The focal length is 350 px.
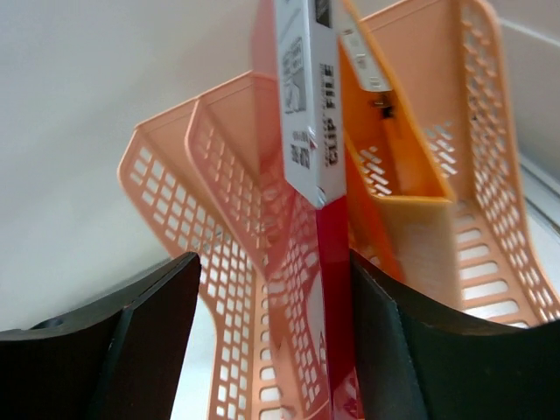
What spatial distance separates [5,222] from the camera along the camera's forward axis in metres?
0.554

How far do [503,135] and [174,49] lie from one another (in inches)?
14.96

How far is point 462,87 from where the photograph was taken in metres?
0.324

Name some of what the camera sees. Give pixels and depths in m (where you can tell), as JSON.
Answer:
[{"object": "orange folder", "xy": [394, 167]}, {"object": "rack", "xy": [228, 184], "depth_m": 0.347}]

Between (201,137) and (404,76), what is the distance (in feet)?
0.647

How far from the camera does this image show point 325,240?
115 millimetres

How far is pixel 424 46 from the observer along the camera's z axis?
298 millimetres

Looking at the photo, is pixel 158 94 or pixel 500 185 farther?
pixel 158 94

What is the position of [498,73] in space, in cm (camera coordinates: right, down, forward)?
(15.1, -9.7, 23.8)

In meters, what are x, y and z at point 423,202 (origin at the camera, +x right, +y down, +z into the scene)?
(0.060, -0.004, 0.145)

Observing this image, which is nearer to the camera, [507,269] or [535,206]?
[507,269]

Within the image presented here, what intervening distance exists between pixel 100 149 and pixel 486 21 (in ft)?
1.604

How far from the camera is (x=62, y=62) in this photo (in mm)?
419

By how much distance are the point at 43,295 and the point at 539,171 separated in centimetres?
87.2

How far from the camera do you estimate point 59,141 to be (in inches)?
19.01

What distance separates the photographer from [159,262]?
0.679 metres

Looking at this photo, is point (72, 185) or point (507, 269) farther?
point (72, 185)

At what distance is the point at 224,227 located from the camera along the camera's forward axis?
18.34 inches
